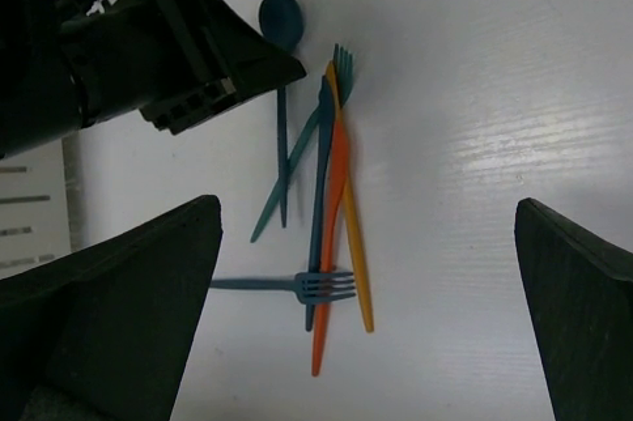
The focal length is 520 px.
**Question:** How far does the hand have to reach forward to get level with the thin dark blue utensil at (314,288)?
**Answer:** 0.076 metres

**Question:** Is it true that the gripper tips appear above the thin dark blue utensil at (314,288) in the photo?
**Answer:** yes

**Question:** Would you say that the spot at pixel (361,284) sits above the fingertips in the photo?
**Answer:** no

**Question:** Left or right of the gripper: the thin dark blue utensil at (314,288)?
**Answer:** left

